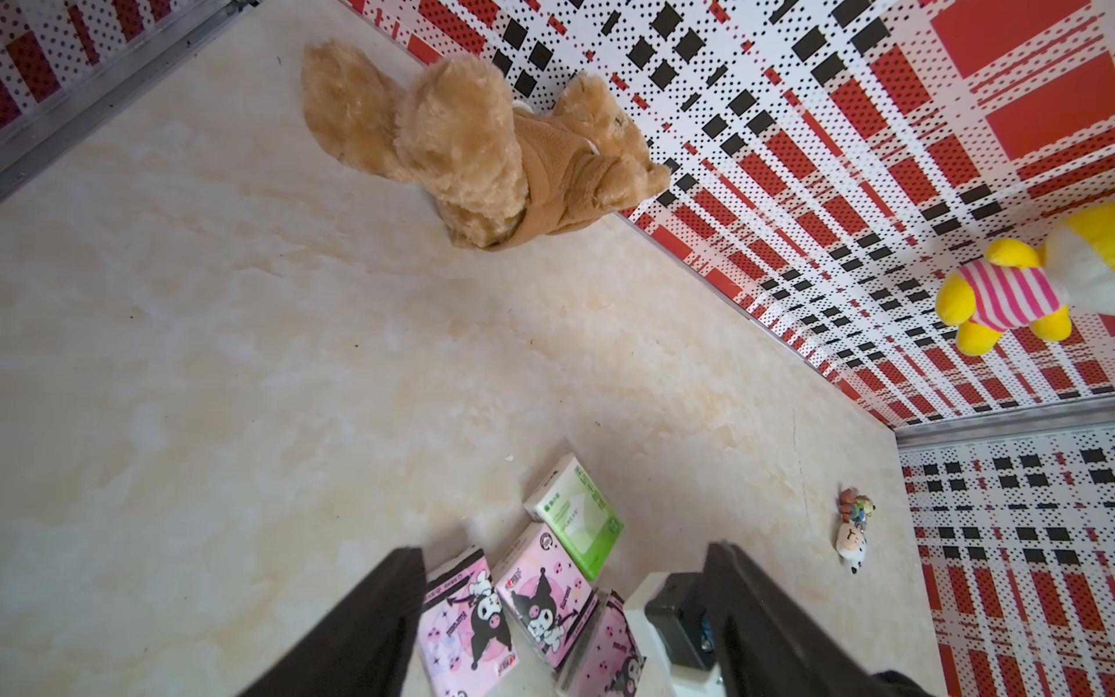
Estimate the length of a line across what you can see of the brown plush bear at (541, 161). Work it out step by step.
True size ≈ 30.0 cm
Edge pixels: (307, 124), (668, 182)
Apparent size = √((668 − 307)² + (182 − 124)²) = 366 px
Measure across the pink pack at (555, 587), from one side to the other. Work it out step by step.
True size ≈ 5.4 cm
Edge pixels: (516, 616), (579, 571)
Apparent size = √((579 − 516)² + (616 − 571)²) = 77 px
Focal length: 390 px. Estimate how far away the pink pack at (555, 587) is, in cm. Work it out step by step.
Depth = focal length × true size ÷ apparent size = 390 × 5.4 ÷ 77 = 27.4 cm
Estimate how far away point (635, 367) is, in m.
0.439
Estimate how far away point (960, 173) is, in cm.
41.7
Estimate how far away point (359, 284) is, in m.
0.300
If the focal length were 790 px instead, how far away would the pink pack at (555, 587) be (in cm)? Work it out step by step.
Depth = focal length × true size ÷ apparent size = 790 × 5.4 ÷ 77 = 55.4 cm
